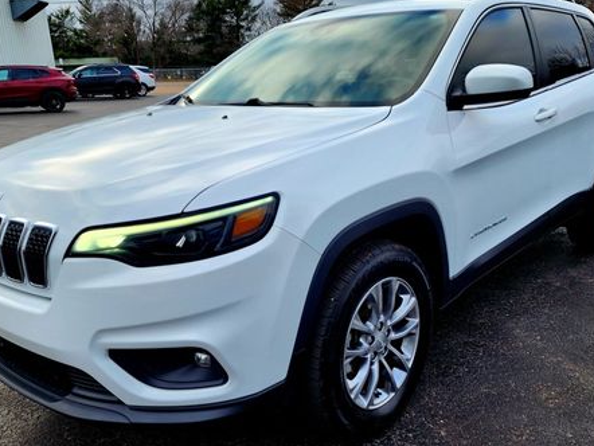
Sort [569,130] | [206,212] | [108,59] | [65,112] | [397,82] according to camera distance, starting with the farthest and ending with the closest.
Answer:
[108,59], [65,112], [569,130], [397,82], [206,212]

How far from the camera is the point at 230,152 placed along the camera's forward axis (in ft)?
6.61

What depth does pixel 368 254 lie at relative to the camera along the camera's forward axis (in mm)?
2122

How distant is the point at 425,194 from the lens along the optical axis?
2319 millimetres

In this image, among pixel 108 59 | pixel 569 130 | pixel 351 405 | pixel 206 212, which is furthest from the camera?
pixel 108 59

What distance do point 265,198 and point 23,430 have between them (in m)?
1.66

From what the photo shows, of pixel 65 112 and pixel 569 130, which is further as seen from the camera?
pixel 65 112

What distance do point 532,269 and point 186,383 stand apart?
3173 millimetres

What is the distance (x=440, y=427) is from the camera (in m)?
2.41

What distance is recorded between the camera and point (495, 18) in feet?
10.1

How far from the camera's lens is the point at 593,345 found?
120 inches

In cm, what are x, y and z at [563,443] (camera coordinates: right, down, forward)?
(107, 89, 227)

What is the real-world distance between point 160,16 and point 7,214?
7617 cm

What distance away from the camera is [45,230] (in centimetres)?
182

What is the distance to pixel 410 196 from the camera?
7.34ft

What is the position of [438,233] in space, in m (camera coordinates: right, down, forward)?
(0.61, 0.04, 2.45)

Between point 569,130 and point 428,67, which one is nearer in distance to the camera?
point 428,67

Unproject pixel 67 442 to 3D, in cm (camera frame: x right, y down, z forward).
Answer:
(-97, 93, 244)

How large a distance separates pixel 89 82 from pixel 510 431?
30513 mm

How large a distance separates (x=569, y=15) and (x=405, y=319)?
9.24 feet

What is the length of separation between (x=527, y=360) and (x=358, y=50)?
181 centimetres

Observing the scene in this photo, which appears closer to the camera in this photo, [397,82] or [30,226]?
[30,226]

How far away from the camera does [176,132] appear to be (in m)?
2.43
